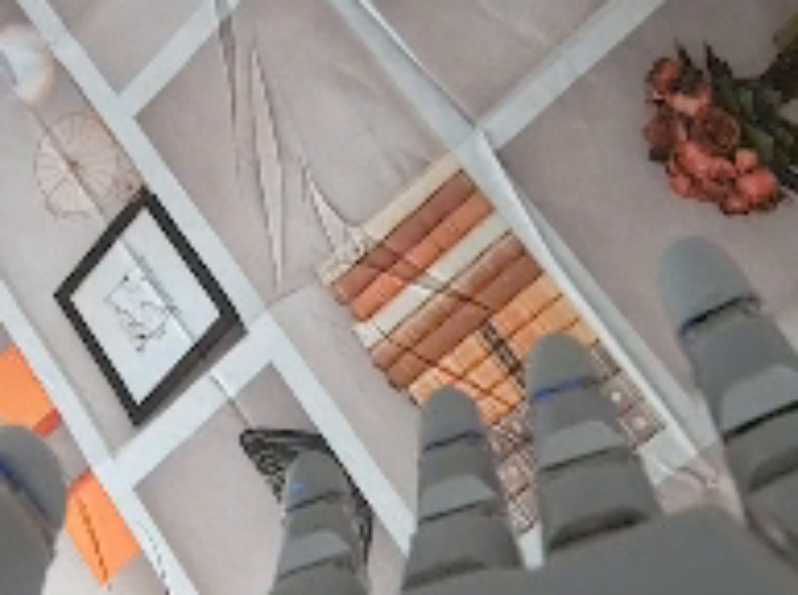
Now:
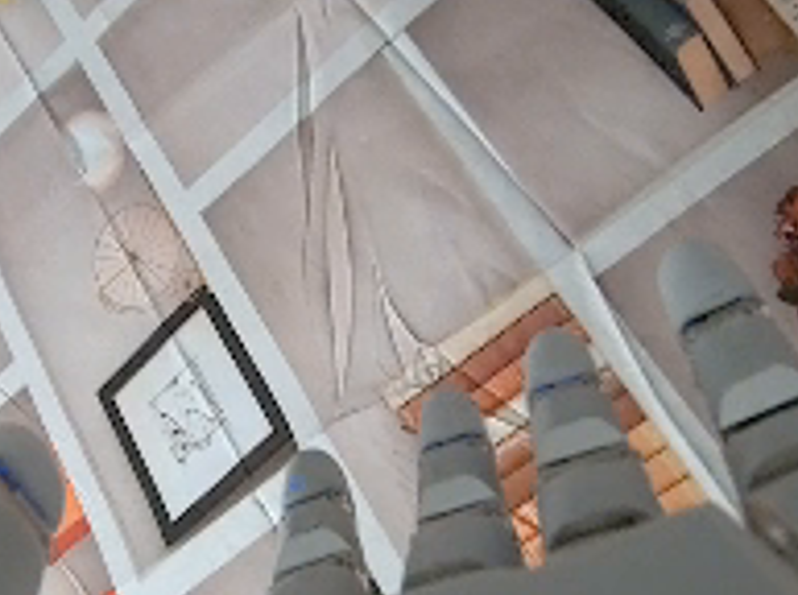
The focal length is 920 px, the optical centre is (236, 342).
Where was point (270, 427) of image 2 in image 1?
[218, 312]
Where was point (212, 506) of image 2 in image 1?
[173, 386]
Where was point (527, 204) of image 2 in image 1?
[432, 88]
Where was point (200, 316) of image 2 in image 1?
[144, 216]
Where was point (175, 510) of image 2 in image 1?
[139, 394]
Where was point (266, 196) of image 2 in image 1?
[195, 97]
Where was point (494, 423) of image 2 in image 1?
[415, 290]
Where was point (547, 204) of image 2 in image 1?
[450, 88]
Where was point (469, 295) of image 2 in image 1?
[387, 177]
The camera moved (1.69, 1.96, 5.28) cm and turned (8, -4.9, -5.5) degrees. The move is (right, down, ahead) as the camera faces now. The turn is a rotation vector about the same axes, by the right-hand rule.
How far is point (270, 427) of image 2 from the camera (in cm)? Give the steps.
In image 1: (218, 312)
Lens distortion: small
Corrected for the turn = (218, 312) rotated by (-8, 4.9, 5.5) degrees = (294, 443)
Parallax in x = 294 - 270 = 24 px
Pixels from centre = 294 - 236 = 58 px
Depth = (focal length * move right - pixels from centre * move ahead) / parallax = (920 * 1.69 - 58 * 5.28) / 24 = (1554.8 - 306.24) / 24 = 1248.56 / 24 = 52.0 cm
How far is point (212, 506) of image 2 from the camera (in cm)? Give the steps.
In image 1: (173, 386)
Lens distortion: small, but non-square pixels can throw off triangulation
Depth by eye ≈ 52.5 cm
